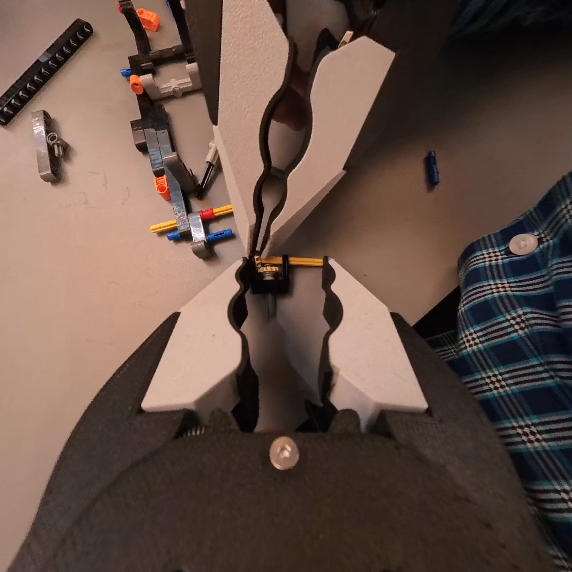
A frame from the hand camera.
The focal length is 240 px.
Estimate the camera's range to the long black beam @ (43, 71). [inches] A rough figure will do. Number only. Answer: 7
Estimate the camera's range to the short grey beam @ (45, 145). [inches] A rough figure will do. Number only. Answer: 6
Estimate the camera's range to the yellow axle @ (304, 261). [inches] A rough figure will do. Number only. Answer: 6
